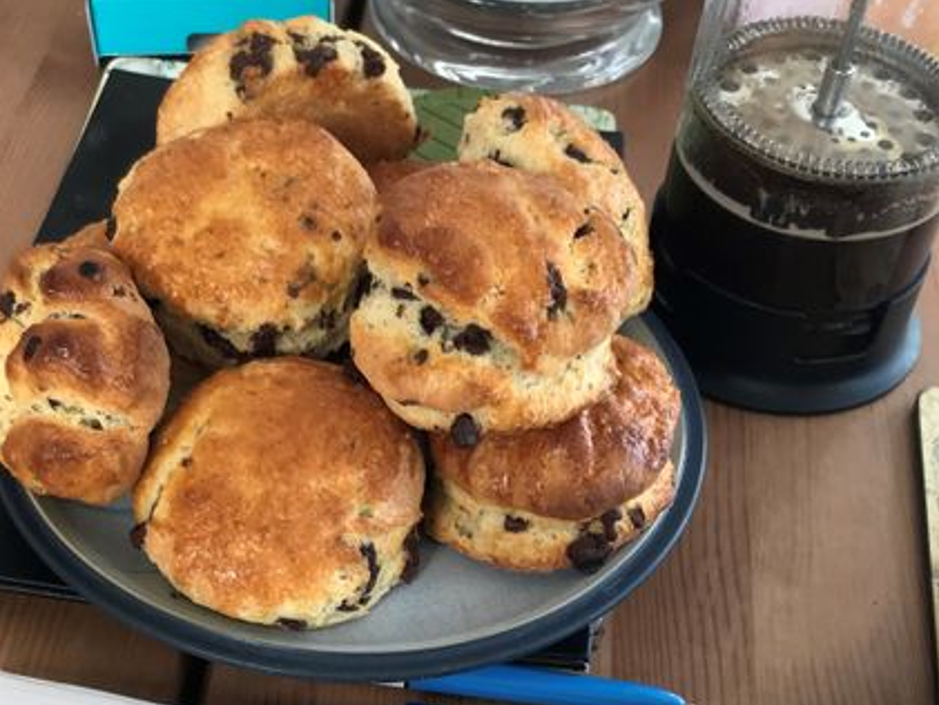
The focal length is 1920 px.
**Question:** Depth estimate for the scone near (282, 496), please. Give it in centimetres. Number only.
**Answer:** 62.4

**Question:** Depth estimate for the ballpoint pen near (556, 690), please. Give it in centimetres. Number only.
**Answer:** 65.5

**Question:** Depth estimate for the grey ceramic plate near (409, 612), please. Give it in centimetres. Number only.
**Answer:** 65.0

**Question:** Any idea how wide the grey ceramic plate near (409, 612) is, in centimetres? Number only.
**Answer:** 22.1

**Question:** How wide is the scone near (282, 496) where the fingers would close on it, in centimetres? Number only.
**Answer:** 9.4

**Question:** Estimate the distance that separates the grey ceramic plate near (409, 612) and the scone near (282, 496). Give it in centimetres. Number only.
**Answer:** 6.2

